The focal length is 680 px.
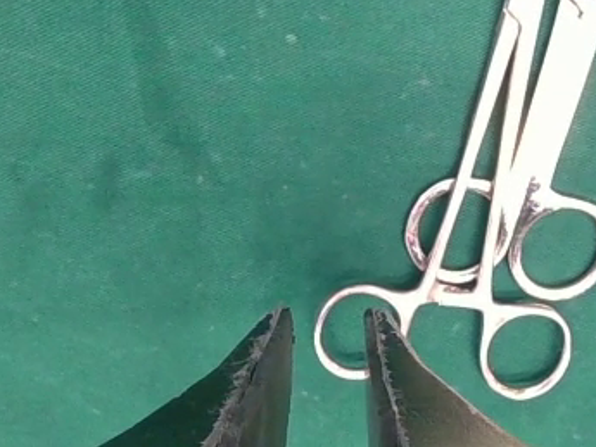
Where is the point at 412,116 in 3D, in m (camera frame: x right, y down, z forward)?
(0.026, -0.025, 0.152)

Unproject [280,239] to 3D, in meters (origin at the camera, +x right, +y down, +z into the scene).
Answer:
(-0.004, 0.004, 0.168)

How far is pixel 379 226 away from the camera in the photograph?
16.4 centimetres

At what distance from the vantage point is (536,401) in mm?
182

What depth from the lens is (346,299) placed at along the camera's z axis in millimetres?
174

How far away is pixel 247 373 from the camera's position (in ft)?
0.347

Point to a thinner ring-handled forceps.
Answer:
(494, 116)

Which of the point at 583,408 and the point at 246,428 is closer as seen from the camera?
the point at 246,428

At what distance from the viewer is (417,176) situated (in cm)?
15.8

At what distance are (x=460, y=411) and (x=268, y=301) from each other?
9.1 cm

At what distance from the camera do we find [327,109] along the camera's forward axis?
15.3 centimetres

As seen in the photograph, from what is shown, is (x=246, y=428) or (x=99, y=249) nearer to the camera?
(x=246, y=428)

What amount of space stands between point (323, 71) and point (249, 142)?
24 millimetres

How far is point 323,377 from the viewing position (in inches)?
7.25

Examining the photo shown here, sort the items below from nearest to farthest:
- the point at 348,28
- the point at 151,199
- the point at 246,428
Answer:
the point at 246,428 < the point at 348,28 < the point at 151,199

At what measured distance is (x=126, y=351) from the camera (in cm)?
18.5

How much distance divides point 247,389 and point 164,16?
0.286 feet
